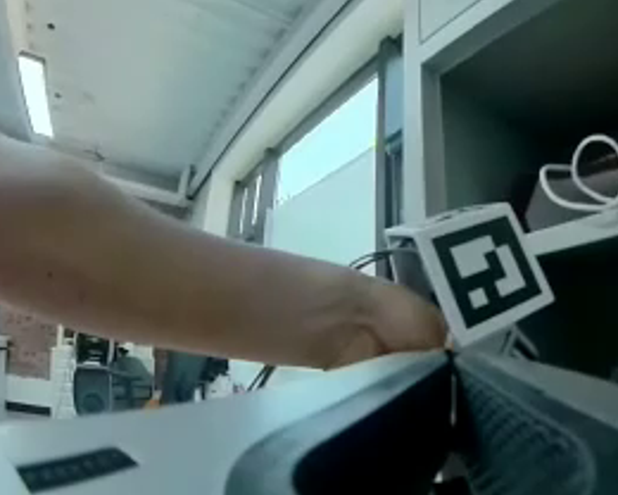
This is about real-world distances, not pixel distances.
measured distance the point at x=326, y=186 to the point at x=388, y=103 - 73 centimetres
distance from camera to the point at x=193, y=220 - 441 centimetres
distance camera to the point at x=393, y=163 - 157 centimetres
